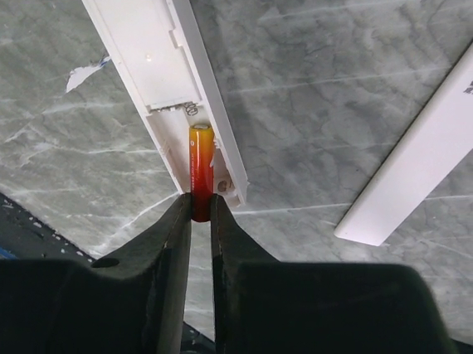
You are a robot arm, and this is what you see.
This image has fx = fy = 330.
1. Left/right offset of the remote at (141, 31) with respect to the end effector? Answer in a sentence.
Seen from the wrist camera, the remote at (141, 31) is offset from the fingertips by 0.7 in to the left.
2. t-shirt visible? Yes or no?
No.
